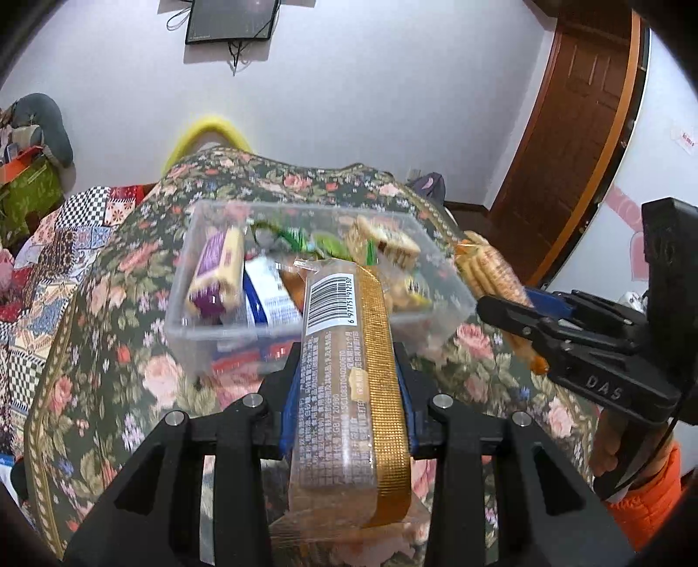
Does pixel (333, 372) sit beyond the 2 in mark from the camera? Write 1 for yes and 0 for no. 1
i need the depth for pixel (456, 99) 51.7 in
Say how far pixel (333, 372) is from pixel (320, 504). 1.7 in
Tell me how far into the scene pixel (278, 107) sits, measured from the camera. 43.1 in
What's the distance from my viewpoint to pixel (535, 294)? 6.1 in
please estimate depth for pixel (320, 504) 2.1 in
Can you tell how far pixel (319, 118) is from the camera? 47.7 in
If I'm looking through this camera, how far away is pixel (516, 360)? 11.0 in
